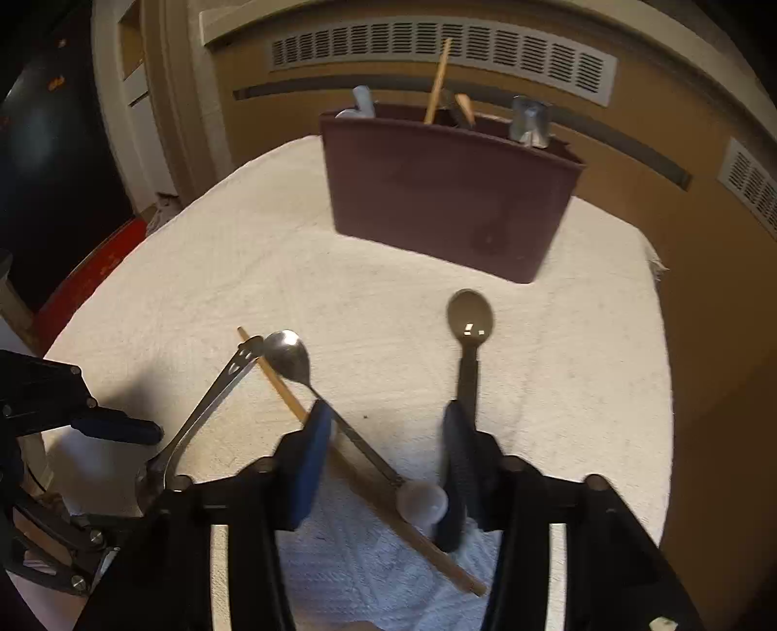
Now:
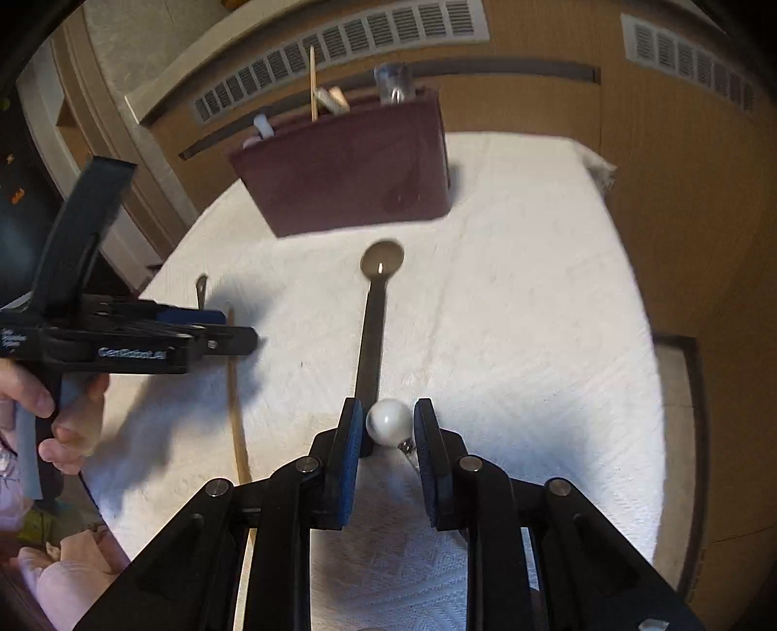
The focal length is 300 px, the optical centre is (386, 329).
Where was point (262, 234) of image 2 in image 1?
[318, 219]
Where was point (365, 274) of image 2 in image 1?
[452, 329]
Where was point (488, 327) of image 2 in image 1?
[562, 429]
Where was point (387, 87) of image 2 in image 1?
[527, 126]
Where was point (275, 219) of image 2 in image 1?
[344, 211]
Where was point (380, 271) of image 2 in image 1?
[469, 332]
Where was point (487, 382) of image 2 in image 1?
hidden
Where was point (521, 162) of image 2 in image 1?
[598, 243]
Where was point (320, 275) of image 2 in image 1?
[393, 306]
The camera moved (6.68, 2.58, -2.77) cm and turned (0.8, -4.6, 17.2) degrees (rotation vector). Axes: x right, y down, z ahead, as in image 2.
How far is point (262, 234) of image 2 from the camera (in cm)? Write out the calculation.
Match in image 1: (318, 219)
Lens distortion: too large to triangulate
Estimated depth ≈ 30.1 cm
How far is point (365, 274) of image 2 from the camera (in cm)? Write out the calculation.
Match in image 1: (452, 329)
Lens distortion: small
Corrected for the turn = (452, 329) rotated by (-0.8, 4.6, -17.2) degrees = (475, 310)
Disparity in x = 475 − 365 = 110 px
Pixels from centre = 475 − 386 = 89 px
Depth = (focal length × move right − pixels from centre × move ahead) / disparity = (300 × 6.68 − 89 × (-2.77)) / 110 = (2004 − (-246.53)) / 110 = 2250.53 / 110 = 20.5 cm
